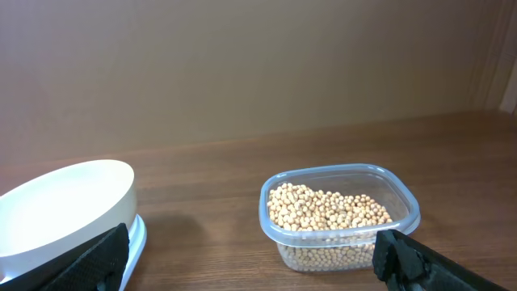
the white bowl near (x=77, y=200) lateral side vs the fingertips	Left
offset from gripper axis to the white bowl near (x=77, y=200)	Left: 0.254 meters; down: 0.154 meters
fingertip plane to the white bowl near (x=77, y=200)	0.228 meters
